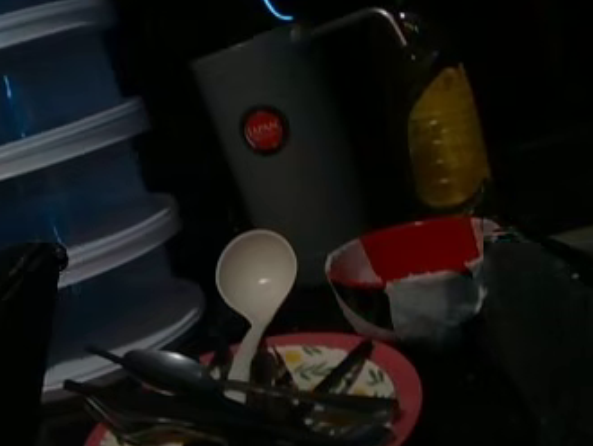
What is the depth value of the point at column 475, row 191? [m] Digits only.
0.770

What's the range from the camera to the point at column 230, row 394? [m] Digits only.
0.496

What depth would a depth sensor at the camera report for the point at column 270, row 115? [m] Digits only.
0.665

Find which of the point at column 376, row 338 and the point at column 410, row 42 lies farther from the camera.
point at column 410, row 42

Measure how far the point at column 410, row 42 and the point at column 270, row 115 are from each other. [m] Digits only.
0.166

